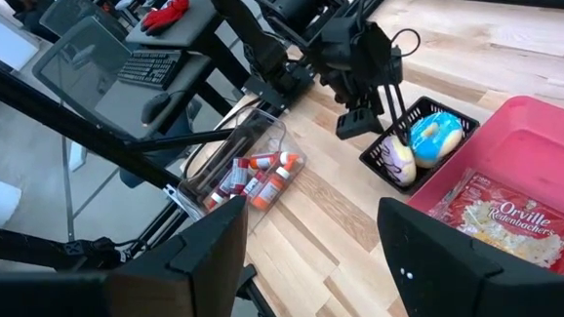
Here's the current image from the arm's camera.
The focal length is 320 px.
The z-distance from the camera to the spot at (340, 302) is 496 mm.
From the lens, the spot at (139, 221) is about 2456 mm away.
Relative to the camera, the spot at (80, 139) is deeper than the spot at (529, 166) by 125 mm.
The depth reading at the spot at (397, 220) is 89 mm.
